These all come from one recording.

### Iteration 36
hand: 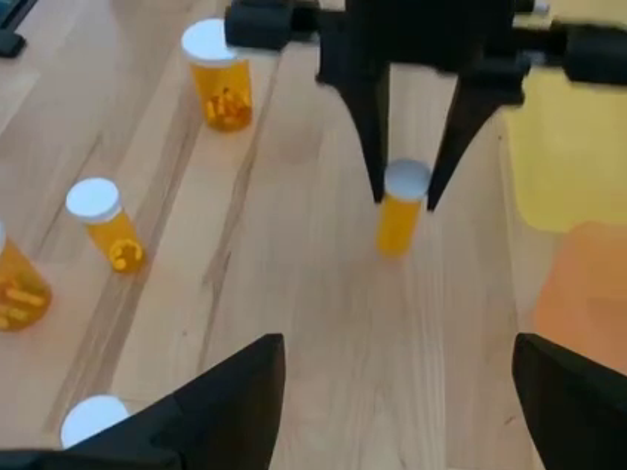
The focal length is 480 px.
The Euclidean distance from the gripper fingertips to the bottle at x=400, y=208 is 17 cm.

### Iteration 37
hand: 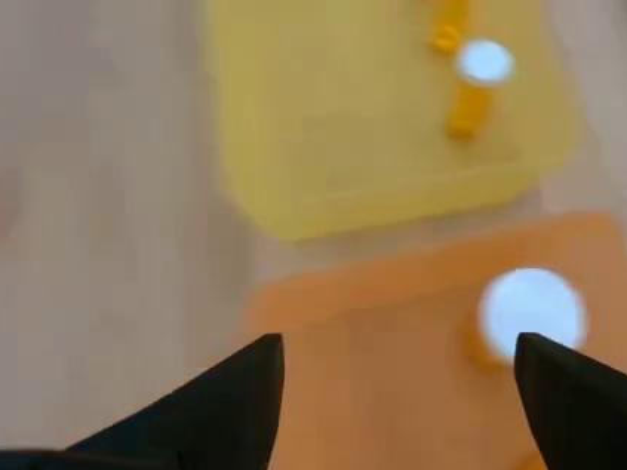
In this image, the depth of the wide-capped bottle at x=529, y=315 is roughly 21 cm.
